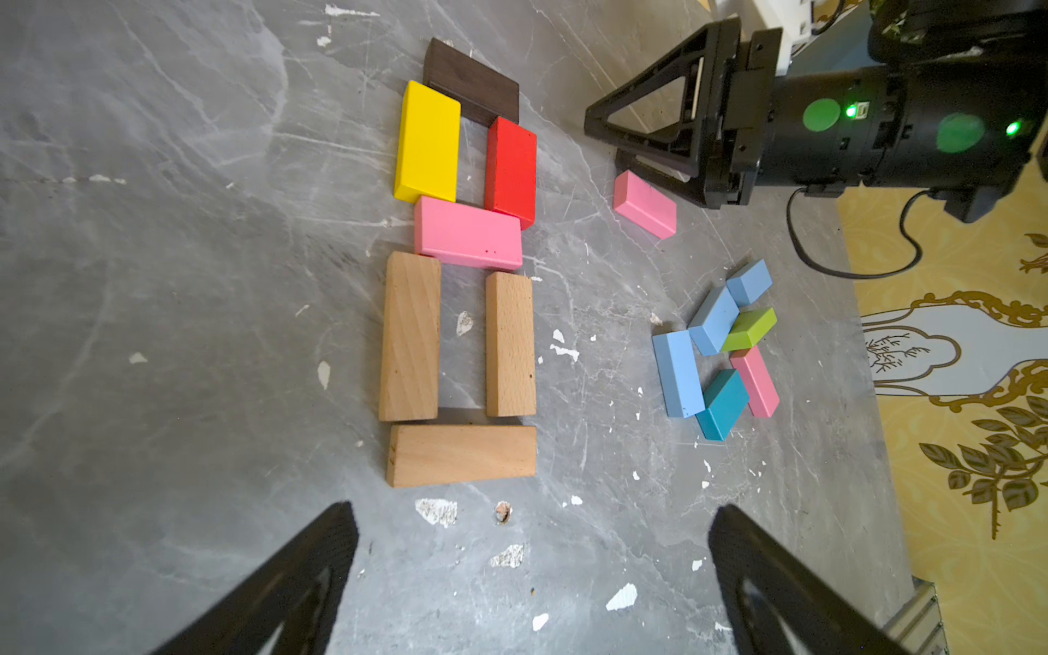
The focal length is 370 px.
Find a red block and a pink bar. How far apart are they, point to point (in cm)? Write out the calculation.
Red block: at (511, 142), depth: about 22.7 cm
Pink bar: at (464, 235), depth: about 19.7 cm
Gap across the image: about 6.5 cm
Depth gap = 22.7 - 19.7 = 3.0 cm
Distance = sqrt(gap across the image^2 + depth gap^2) = sqrt(6.5^2 + 3.0^2) = 7.2 cm
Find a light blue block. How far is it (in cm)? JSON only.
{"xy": [674, 356], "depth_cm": 27.7}
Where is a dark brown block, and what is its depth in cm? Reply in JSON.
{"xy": [486, 91], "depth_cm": 22.5}
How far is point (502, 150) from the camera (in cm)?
22.3
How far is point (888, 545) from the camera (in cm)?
46.0
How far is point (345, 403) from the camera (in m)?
0.165
